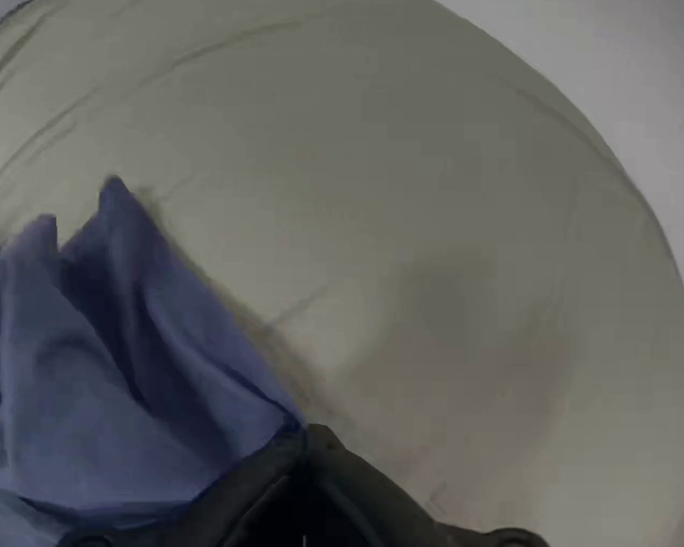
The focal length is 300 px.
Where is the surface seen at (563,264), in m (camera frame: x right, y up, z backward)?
(0.171, 0.010, -0.198)

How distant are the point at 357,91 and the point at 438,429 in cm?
22.8

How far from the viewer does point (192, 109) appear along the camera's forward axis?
0.559ft

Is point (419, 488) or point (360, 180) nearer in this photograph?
point (419, 488)

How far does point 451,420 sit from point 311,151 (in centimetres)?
16.4

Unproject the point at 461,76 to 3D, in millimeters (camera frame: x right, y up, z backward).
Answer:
(135, 216, -277)

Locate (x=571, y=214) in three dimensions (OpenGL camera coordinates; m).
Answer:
(0.213, 0.058, -0.231)

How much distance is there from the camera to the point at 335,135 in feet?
0.60

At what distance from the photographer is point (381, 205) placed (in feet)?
0.55

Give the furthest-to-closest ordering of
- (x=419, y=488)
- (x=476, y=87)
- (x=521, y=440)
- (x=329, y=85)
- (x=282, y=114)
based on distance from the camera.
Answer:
1. (x=476, y=87)
2. (x=329, y=85)
3. (x=282, y=114)
4. (x=521, y=440)
5. (x=419, y=488)

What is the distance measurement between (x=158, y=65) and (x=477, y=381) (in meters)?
0.32

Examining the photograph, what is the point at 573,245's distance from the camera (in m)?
0.21

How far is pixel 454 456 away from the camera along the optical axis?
0.411ft

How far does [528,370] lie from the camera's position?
154mm

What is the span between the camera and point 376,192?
0.17m

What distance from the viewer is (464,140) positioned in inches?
8.64

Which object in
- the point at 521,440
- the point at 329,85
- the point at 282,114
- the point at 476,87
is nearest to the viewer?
the point at 521,440

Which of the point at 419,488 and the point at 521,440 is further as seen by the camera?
the point at 521,440

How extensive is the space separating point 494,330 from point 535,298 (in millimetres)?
47

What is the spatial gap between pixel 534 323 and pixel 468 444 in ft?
0.29

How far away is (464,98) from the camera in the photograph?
252mm

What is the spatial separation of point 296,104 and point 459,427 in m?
0.22

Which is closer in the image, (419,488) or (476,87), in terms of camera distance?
(419,488)
